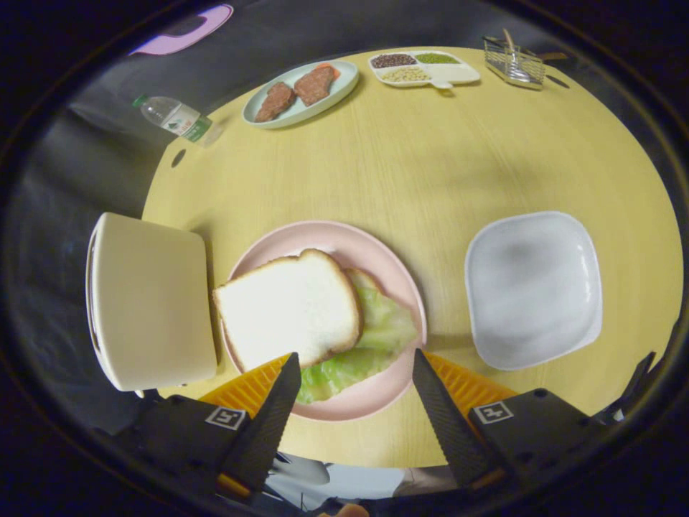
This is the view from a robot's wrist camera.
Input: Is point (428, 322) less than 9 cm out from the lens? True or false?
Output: false
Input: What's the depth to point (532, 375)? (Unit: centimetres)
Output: The camera is 13.4 cm from point (532, 375).
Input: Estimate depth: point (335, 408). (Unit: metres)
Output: 0.189 m, roughly.
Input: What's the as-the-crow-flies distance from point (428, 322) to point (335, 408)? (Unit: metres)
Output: 0.135 m
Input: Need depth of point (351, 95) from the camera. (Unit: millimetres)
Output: About 269 mm from the camera.
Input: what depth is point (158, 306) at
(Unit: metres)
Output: Estimated at 0.203 m.
